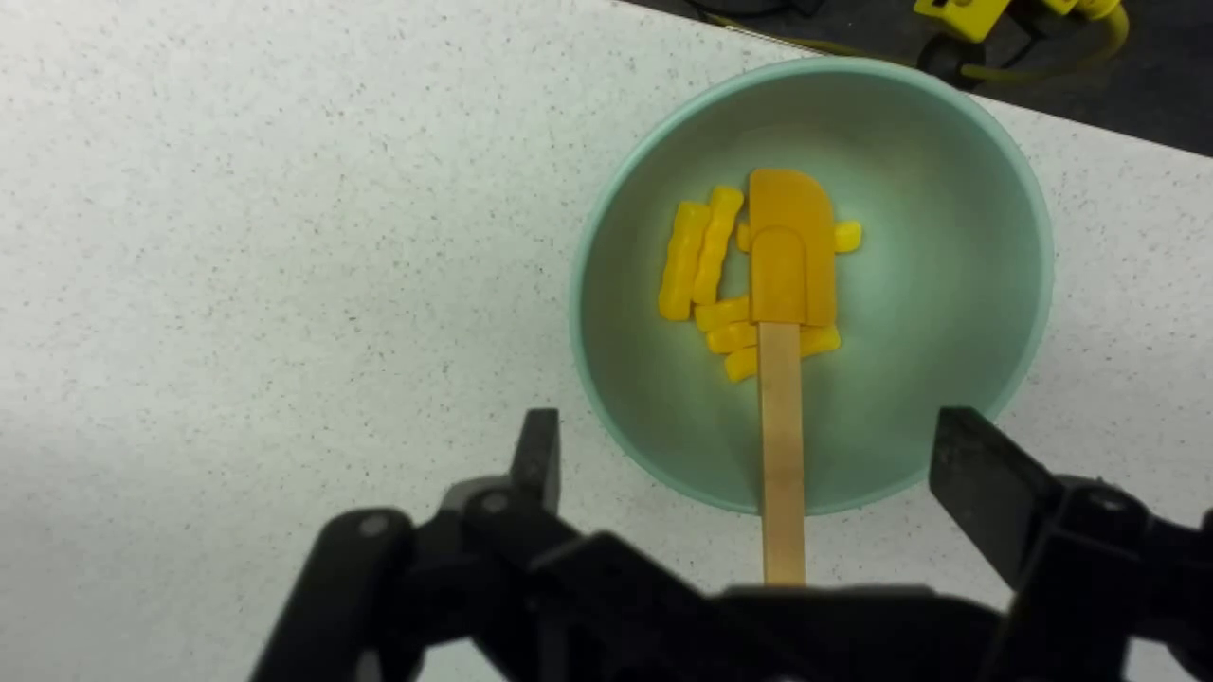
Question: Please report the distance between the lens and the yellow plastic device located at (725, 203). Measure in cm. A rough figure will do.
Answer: ~30 centimeters

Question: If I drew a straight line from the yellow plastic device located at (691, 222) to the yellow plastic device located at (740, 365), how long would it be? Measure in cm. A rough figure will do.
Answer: ~7 centimeters

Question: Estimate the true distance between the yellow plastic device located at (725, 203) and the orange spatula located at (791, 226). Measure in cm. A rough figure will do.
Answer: ~3 centimeters

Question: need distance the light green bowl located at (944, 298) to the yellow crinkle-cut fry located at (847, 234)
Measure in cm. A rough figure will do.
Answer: ~5 centimeters

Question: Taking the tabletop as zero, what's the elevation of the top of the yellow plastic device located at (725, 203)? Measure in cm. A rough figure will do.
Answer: ~2 centimeters

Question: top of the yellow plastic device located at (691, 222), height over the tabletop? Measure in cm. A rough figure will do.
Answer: ~2 centimeters

